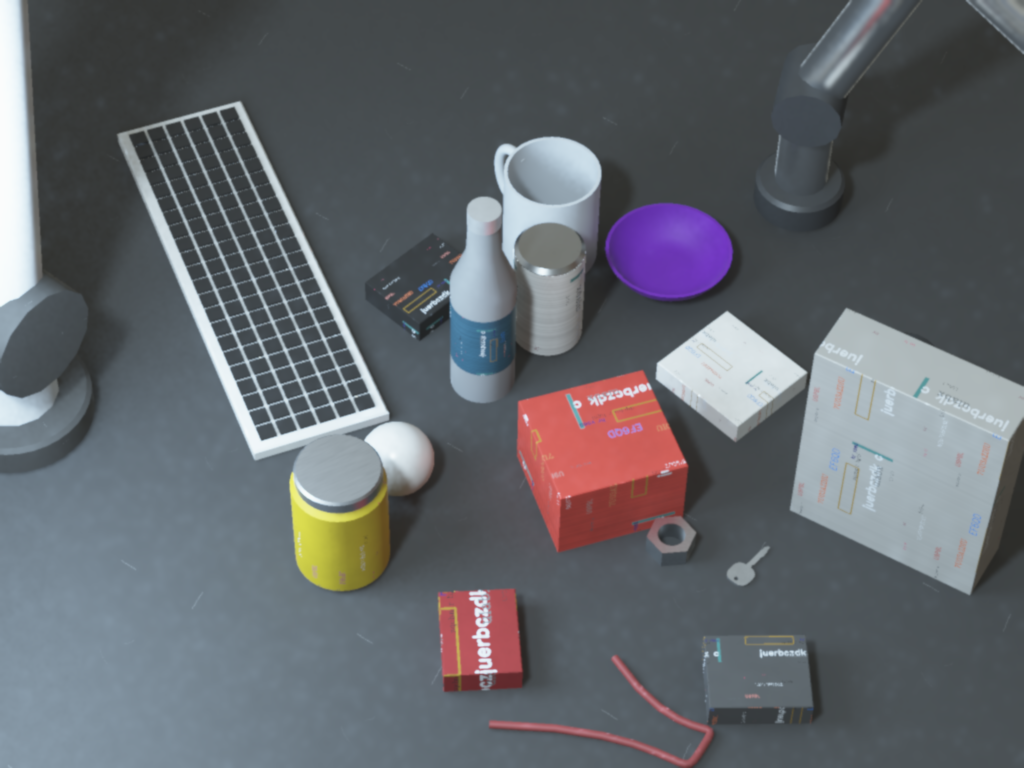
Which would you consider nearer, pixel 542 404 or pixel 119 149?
pixel 542 404

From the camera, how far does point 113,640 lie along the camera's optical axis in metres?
2.350

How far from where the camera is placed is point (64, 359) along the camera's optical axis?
241.0 centimetres

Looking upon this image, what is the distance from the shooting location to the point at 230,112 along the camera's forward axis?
2734mm

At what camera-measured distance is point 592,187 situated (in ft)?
8.531

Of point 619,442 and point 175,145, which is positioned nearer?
point 619,442

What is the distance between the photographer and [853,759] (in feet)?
7.496

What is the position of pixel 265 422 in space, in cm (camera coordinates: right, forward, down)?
(-22.6, 248.5, 3.5)

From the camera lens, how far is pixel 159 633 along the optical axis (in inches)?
92.71

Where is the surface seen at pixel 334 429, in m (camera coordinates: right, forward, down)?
(-0.162, 2.485, 0.042)

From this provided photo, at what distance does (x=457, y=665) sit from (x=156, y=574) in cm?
29.0

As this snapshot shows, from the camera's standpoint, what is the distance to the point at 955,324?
8.504 feet

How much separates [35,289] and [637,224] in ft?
2.017

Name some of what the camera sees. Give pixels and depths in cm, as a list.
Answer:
- jar (340, 512): 229.6 cm

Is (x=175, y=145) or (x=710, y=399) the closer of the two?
(x=710, y=399)

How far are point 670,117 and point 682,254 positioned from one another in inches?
7.52

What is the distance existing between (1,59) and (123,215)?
52.7cm

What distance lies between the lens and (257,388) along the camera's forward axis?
251.2cm
